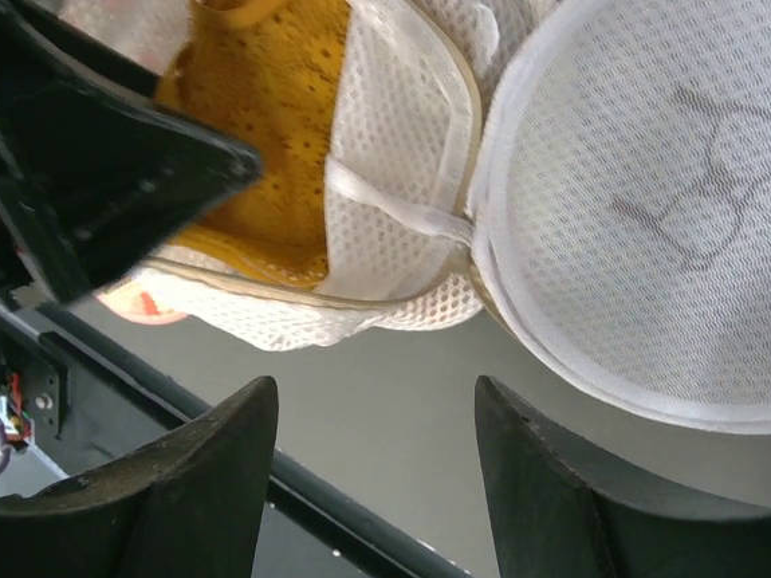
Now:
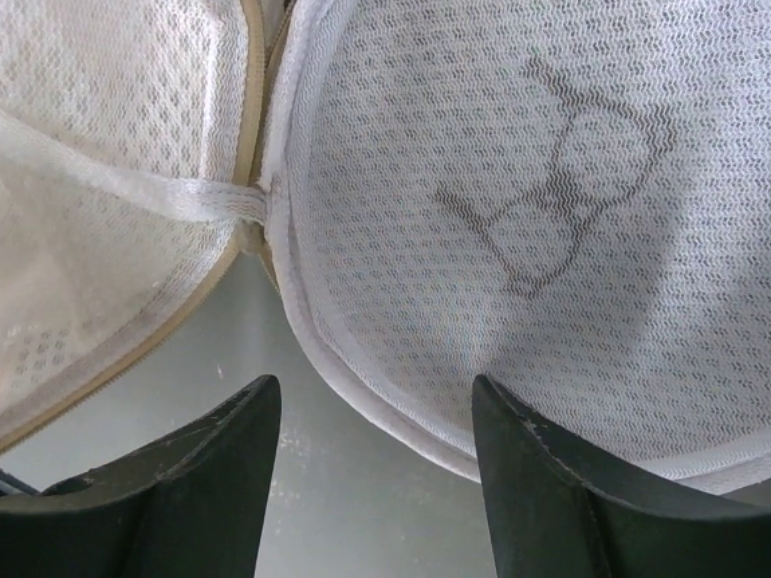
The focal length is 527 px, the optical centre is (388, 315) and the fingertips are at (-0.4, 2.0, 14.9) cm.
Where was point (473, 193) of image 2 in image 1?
[644, 197]
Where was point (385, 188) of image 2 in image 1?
[567, 208]
